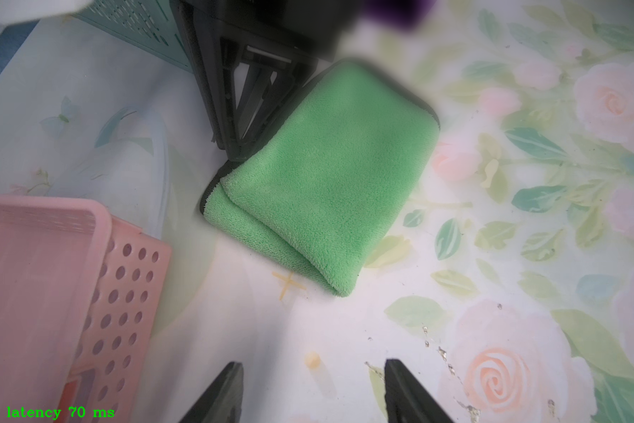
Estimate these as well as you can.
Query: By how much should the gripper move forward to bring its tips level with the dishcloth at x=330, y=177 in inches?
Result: 5.4
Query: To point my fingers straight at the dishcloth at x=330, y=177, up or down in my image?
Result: up
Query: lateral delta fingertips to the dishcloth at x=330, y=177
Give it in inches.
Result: right 0.5
